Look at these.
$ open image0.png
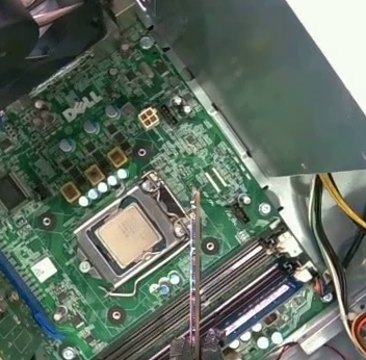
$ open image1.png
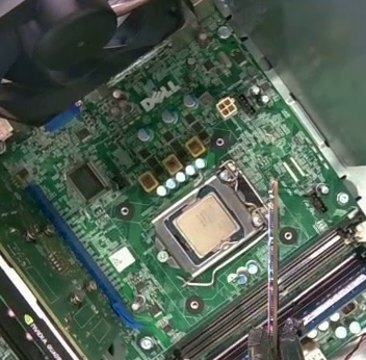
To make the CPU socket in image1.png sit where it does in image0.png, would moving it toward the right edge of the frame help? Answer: no
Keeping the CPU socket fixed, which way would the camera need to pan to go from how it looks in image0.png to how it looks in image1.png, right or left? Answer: left
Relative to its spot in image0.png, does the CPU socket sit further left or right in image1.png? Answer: right
